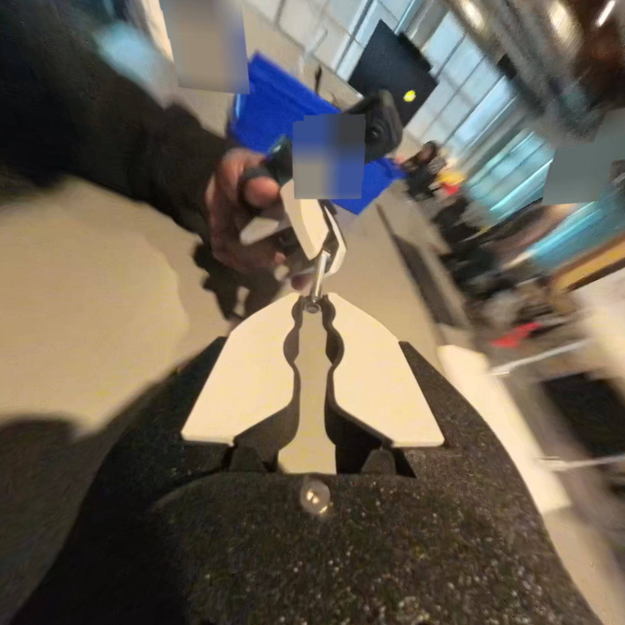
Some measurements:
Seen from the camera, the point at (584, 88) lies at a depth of 4.240 metres.
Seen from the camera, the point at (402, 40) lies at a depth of 3.946 metres.
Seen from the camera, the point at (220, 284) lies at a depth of 0.254 metres.
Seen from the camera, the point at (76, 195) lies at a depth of 0.226 metres.
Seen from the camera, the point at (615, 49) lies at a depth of 3.398 metres.
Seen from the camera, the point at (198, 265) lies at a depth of 0.253 metres.
